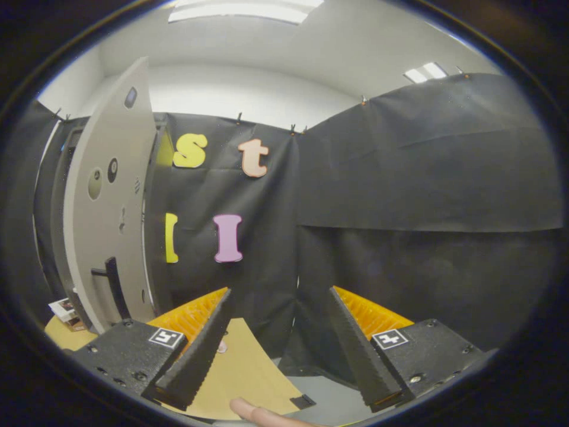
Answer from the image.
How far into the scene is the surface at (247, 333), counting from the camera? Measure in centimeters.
It's about 78.1 cm away.
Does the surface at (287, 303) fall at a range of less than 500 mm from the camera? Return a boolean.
False
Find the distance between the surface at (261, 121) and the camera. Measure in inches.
I'd estimate 50.8 in.
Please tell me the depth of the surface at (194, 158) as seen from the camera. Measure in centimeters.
The depth is 106.7 cm.
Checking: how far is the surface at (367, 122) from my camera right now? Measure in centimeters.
Somewhere near 82.3 cm.
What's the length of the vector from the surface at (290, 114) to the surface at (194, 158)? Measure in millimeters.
Roughly 865 mm in a straight line.
